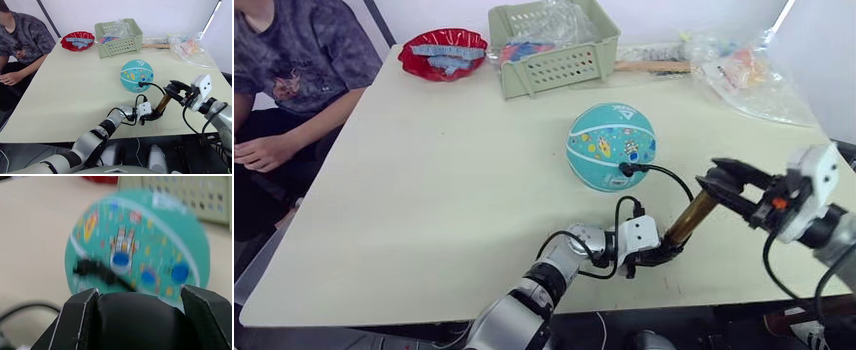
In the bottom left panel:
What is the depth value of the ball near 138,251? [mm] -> 228 mm
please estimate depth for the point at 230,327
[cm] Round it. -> 6 cm
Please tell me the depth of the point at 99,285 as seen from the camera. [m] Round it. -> 0.22 m
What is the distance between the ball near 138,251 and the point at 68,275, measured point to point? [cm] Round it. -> 9 cm
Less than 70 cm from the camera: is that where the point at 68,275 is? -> yes
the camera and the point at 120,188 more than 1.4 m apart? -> no
